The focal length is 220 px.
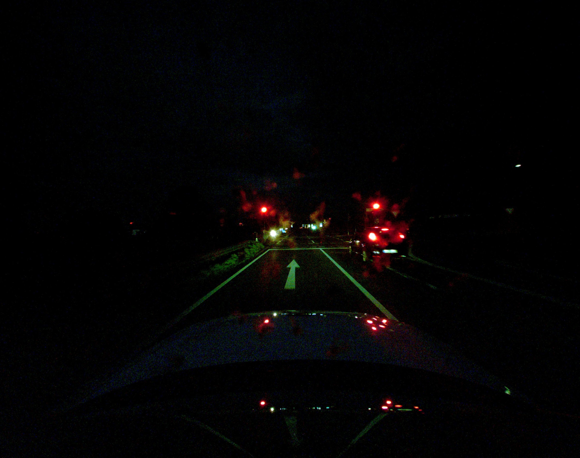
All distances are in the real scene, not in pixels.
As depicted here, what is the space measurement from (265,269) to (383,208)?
24.3 metres

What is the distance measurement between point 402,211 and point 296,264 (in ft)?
51.9

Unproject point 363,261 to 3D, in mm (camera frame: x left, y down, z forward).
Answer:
(-2900, 1378, 8997)

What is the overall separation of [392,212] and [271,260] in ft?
50.4

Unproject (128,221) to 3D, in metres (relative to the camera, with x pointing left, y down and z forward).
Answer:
(16.71, -0.58, 21.92)

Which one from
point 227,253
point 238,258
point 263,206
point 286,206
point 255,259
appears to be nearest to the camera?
point 238,258

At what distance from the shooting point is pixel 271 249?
1476 cm

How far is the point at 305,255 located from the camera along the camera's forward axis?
11.6 meters

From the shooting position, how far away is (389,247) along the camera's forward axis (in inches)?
329

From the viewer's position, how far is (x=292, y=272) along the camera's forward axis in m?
7.16

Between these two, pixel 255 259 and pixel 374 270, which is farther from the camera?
pixel 255 259

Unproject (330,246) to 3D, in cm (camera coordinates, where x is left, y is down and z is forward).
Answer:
(-279, 141, 1646)

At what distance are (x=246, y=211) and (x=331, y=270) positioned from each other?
41123 mm

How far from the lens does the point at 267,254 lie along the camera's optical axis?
474 inches

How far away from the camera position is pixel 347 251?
1314 cm

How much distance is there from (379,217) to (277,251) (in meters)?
11.5

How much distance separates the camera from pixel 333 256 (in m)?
10.7

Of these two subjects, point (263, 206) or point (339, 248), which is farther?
point (263, 206)

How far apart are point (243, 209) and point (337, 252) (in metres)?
36.9

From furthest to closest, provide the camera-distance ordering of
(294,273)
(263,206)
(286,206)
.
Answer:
(286,206) → (263,206) → (294,273)

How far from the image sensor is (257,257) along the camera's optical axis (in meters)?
10.8

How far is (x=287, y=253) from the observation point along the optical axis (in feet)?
41.6

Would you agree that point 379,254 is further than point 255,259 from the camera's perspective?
No
